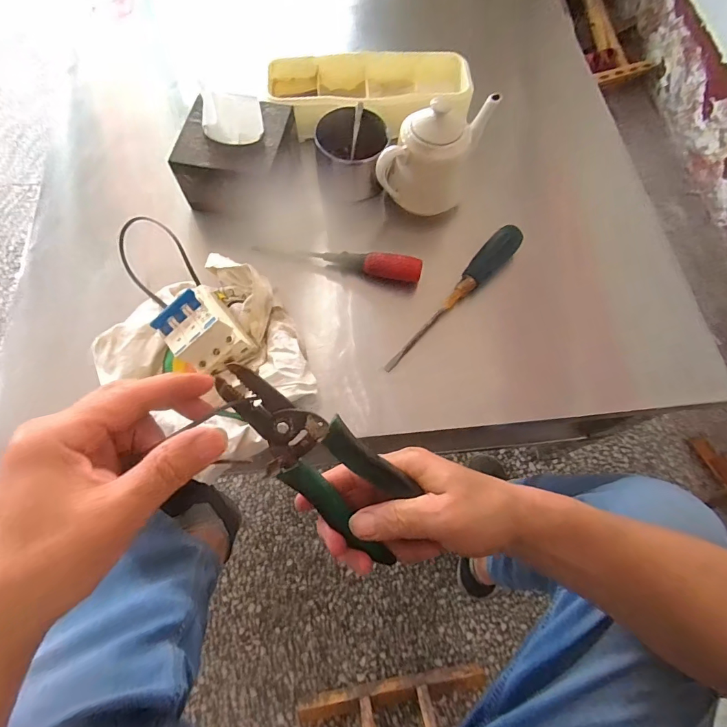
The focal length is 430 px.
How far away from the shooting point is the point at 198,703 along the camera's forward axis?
0.728 m

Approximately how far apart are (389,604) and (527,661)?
43.3 cm

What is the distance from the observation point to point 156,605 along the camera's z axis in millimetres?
367

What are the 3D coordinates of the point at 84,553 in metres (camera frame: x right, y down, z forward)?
(-0.121, 0.082, 0.185)

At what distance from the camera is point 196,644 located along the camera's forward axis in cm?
38.7

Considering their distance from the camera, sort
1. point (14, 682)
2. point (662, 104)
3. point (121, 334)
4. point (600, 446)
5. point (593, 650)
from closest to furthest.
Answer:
point (14, 682) < point (593, 650) < point (121, 334) < point (600, 446) < point (662, 104)

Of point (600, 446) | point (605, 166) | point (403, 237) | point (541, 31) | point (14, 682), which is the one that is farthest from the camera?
point (541, 31)

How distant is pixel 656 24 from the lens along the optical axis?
1306 millimetres

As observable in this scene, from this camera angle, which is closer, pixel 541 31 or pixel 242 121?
pixel 242 121

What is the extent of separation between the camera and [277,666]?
2.467 ft

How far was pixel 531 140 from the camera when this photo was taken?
121.2 cm

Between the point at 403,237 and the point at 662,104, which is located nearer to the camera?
the point at 403,237

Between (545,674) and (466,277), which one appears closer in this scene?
(545,674)

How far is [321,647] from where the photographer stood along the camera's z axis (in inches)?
30.07

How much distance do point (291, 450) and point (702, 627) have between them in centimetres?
31.1

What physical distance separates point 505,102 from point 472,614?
1345mm

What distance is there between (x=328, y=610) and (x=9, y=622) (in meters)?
0.704

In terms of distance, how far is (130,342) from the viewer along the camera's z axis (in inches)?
16.97

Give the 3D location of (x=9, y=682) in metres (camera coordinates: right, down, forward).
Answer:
(-0.157, 0.142, 0.189)

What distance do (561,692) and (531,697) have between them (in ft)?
0.091

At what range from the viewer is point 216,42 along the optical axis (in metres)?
1.795

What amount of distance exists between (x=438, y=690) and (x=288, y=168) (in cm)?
83.8

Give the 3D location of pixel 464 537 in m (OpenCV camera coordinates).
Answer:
(0.062, 0.108, 0.264)
